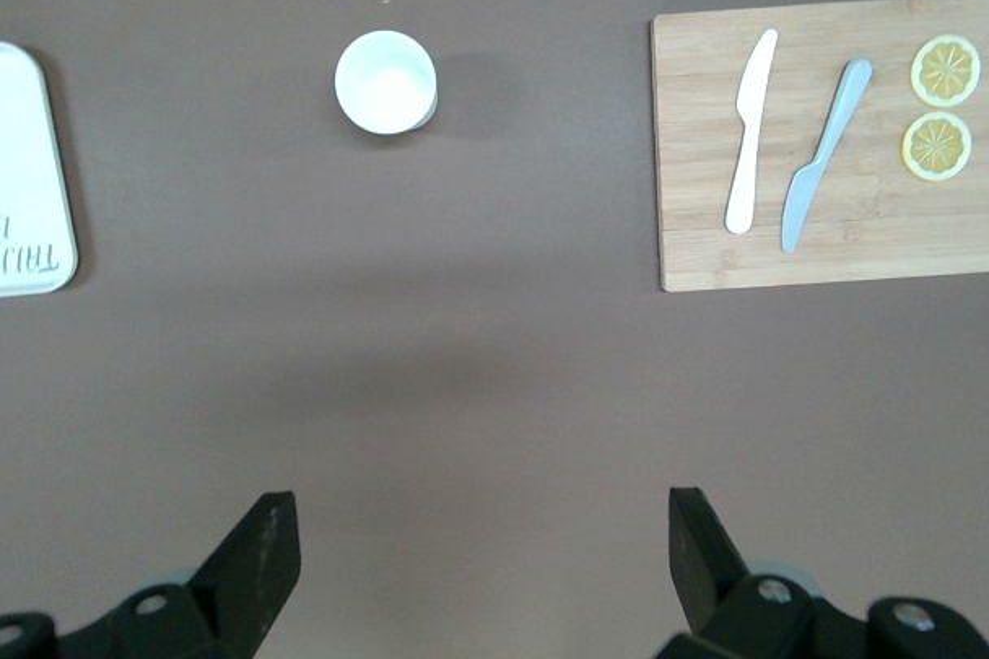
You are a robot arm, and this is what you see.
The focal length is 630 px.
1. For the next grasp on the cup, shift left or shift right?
left
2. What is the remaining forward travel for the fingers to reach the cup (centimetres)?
37.7
